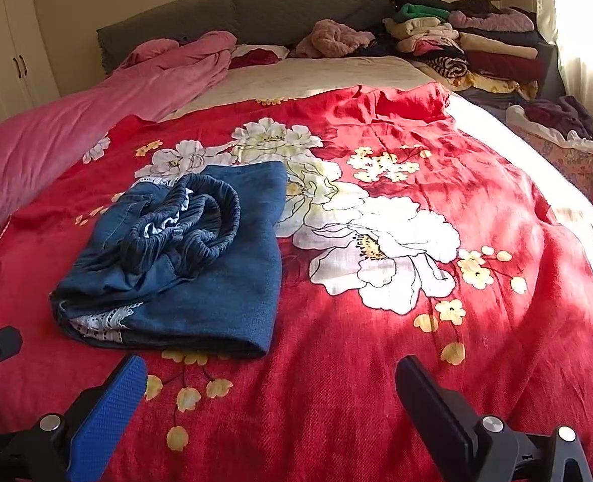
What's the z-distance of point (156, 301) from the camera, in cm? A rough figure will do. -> 21 centimeters
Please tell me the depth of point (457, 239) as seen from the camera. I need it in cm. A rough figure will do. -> 26 centimeters
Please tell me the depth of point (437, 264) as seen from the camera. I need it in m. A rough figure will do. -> 0.24 meters
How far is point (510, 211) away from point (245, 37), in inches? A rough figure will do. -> 78 inches
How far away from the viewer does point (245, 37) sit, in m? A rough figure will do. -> 1.69 meters
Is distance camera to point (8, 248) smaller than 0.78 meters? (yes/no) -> yes
